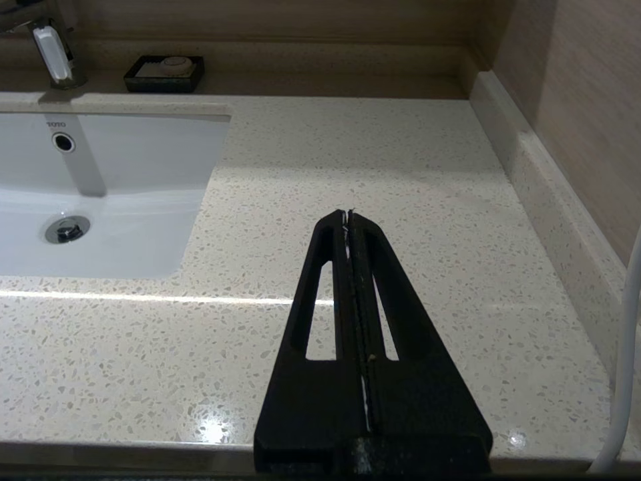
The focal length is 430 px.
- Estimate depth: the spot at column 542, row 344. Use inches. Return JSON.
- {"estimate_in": 12.5}
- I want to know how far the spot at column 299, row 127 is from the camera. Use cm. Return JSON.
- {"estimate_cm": 52.5}
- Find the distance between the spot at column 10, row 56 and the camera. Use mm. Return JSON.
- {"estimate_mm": 649}
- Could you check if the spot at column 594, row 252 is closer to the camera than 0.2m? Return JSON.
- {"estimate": false}
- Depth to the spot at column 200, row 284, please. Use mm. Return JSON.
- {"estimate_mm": 346}
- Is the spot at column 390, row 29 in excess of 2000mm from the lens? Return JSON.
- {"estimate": false}
